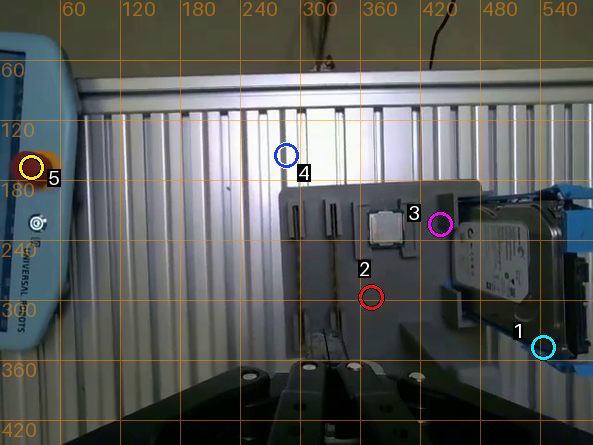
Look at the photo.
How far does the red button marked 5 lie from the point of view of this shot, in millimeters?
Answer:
312 mm
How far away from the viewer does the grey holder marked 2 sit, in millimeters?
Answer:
371 mm
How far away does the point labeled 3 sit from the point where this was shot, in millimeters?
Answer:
364 mm
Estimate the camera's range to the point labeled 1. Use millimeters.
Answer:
244 mm
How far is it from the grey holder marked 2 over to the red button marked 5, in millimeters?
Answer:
332 mm
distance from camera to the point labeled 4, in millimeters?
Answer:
373 mm
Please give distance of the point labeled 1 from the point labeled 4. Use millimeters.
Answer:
267 mm
